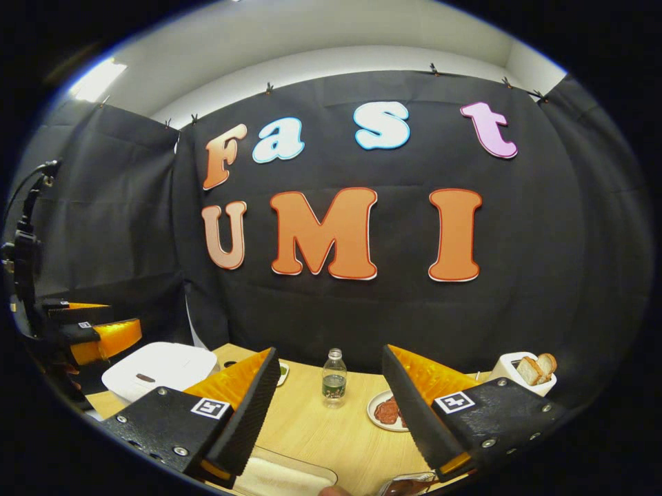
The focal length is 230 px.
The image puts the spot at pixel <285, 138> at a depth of 71.7 cm.
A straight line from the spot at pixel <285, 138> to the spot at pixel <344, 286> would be 63.9 cm long.
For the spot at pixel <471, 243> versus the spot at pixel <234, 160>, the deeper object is the spot at pixel <234, 160>.
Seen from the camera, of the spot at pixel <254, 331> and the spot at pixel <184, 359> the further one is the spot at pixel <254, 331>.
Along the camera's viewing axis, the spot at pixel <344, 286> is 67.3 cm out.
